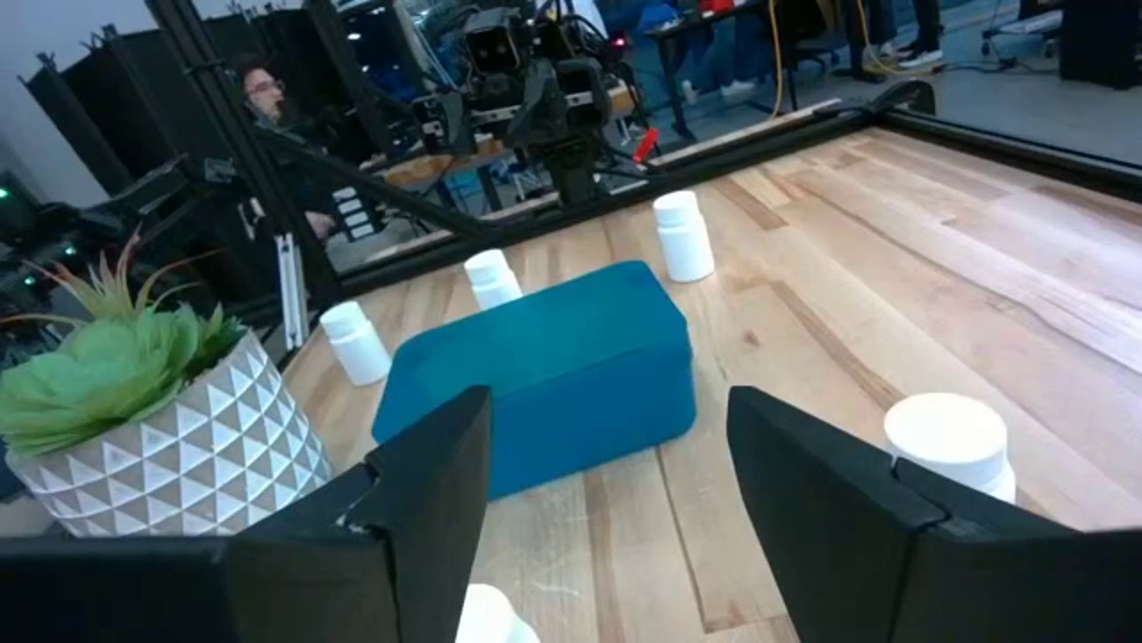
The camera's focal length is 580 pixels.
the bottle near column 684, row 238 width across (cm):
3.9
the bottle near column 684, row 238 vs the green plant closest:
green plant
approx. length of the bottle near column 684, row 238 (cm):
7.6
